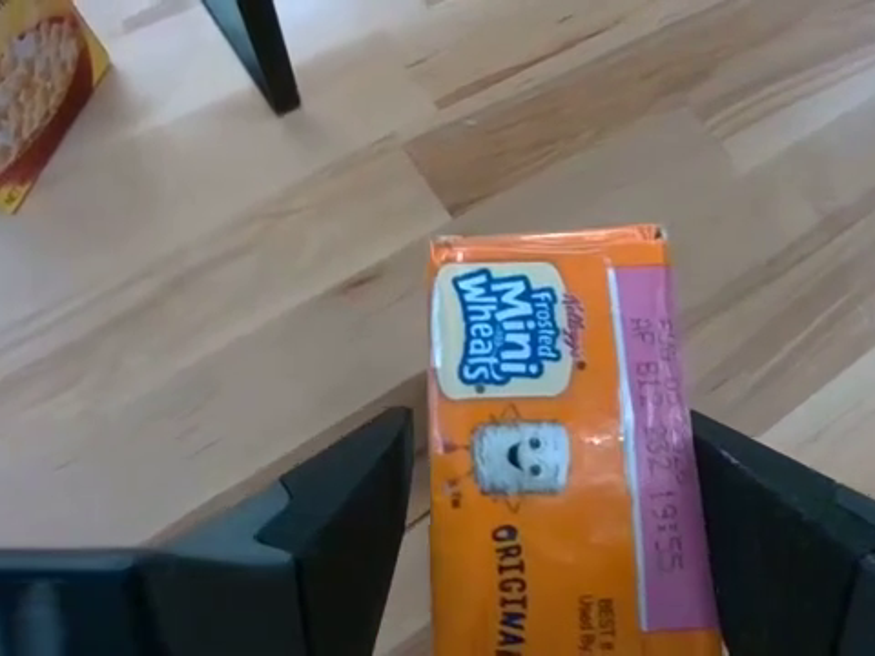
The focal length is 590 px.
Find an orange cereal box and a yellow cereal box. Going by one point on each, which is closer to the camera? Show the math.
Orange cereal box: at (571, 574), depth ≈ 8.4 cm
Yellow cereal box: at (4, 55), depth ≈ 18.3 cm
Depths: 8.4 < 18.3
Closer to the camera: orange cereal box
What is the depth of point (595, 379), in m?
0.090
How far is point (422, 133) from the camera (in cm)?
23.8
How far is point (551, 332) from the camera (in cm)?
9.1
